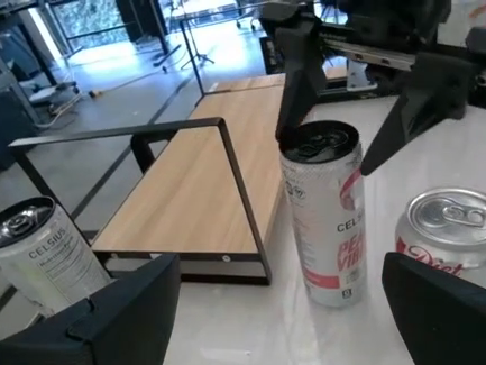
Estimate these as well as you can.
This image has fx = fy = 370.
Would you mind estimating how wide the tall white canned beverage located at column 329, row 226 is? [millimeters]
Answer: 53
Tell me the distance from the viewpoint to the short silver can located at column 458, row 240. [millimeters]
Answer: 206
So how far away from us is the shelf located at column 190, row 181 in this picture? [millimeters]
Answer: 469
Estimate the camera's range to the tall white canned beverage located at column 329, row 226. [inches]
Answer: 10.3
